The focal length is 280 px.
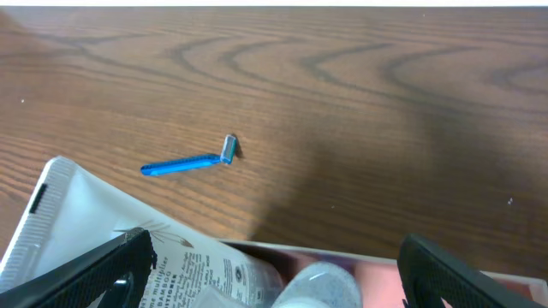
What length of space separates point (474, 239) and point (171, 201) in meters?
0.29

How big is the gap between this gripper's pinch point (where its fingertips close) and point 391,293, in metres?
0.18

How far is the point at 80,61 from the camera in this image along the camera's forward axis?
1.444ft

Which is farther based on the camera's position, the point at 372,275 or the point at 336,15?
the point at 336,15

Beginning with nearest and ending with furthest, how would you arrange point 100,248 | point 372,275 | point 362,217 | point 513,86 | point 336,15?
point 100,248 < point 372,275 < point 362,217 < point 513,86 < point 336,15

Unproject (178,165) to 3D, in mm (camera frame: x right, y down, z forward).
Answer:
(-103, 14, 309)

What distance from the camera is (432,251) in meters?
0.08

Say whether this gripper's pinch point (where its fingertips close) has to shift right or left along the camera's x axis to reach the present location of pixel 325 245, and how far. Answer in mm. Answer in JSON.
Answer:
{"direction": "right", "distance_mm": 49}

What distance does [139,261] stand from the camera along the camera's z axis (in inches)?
3.40

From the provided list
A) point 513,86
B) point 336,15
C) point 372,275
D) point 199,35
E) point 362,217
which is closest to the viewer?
point 372,275

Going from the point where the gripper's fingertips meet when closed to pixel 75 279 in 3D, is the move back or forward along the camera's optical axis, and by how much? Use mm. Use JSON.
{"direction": "back", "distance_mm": 31}

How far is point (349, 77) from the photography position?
0.32 metres

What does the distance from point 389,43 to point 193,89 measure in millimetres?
249

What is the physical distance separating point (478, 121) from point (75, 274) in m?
0.32

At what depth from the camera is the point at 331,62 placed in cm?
33.3

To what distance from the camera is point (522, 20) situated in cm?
30.2

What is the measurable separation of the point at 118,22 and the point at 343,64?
384 mm

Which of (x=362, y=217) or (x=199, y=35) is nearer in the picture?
(x=362, y=217)

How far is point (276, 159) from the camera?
0.969 ft

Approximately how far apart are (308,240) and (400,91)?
185 mm

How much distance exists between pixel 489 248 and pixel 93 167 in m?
0.42

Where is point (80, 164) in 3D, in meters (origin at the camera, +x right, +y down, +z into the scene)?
(-0.242, 0.015, 0.350)

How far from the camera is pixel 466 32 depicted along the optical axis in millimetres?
311

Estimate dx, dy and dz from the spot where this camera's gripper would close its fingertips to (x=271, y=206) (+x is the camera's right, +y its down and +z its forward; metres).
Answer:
(0.001, 0.018, 0.180)

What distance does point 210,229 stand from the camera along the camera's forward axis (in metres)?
0.28

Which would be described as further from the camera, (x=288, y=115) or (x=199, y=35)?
(x=199, y=35)

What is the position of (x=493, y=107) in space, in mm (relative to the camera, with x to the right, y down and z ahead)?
(218, -45, 270)
